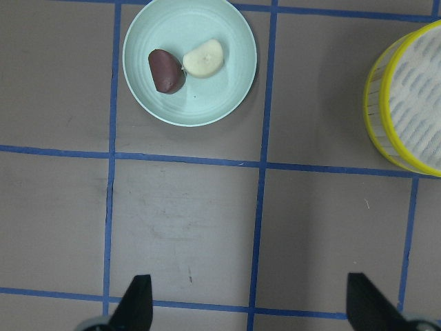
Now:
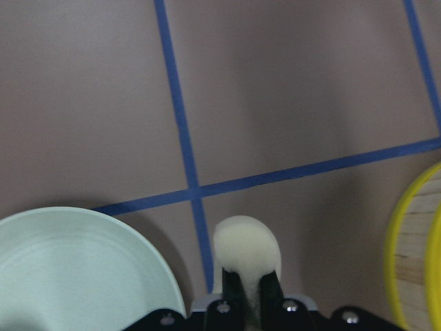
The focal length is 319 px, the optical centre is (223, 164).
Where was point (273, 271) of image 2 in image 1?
on the gripper
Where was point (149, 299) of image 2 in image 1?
[237, 57]
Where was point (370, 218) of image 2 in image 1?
[368, 51]
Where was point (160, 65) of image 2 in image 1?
out of view
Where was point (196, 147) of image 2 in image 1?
out of view
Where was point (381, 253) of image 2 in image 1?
[367, 72]
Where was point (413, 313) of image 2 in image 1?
[371, 98]
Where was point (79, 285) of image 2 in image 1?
[204, 41]
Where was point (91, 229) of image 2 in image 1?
[217, 11]
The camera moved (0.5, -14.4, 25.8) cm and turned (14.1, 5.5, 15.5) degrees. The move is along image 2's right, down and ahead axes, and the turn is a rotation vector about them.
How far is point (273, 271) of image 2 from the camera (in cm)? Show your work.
In image 1: it moves with the camera, so can't triangulate
Depth ≈ 14.8 cm
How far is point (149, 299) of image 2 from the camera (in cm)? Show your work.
In image 1: (237, 57)
Lens distortion: small
Without the rotation = (237, 57) rotated by (-14.1, -5.5, -15.5) degrees = (189, 142)
Disparity in y = 142 − 299 = -157 px
Pixels from centre = 142 − 164 = -22 px
Depth = (focal length × move down − pixels from centre × move ahead) / disparity = (319 × (-14.4) − (-22) × 25.8) / (-157) = (-4593.6 − (-567.6)) / (-157) = -4026 / (-157) = 25.6 cm
